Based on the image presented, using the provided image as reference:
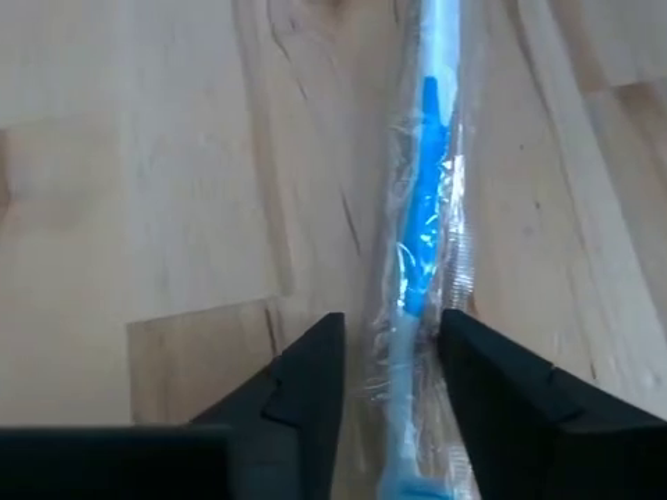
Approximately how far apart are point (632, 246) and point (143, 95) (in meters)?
0.140

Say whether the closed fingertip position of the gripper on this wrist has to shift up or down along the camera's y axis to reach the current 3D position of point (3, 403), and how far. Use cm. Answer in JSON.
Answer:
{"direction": "down", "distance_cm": 1.9}

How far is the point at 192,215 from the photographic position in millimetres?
122

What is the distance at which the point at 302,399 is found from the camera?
0.064 m

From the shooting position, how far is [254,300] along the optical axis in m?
0.115

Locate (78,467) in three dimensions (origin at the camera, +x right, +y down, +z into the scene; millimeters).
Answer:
(-20, 17, 36)

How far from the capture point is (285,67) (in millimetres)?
131

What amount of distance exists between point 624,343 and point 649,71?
79 millimetres

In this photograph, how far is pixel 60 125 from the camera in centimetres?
13.1

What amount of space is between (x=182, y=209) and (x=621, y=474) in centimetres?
11.0

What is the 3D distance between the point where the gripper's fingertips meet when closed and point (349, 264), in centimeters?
2.0

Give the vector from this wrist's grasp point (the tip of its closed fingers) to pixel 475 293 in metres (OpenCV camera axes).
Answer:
(0.020, -0.007, 0.004)

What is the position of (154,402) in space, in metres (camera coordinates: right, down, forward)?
(-0.043, 0.037, 0.111)

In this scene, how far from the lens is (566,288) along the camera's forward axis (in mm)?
111

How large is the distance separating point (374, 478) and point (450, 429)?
21mm

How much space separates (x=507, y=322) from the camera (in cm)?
11.0

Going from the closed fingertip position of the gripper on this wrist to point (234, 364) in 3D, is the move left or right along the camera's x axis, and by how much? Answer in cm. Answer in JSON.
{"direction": "left", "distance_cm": 4.1}

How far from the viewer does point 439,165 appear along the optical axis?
0.382 feet

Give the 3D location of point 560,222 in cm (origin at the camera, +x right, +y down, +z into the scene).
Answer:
(6.0, -0.7, 11.5)

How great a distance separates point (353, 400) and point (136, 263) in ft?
0.216

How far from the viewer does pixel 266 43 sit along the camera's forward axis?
133 mm

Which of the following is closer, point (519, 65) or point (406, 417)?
point (406, 417)

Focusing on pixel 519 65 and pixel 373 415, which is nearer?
pixel 373 415

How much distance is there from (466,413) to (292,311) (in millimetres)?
48
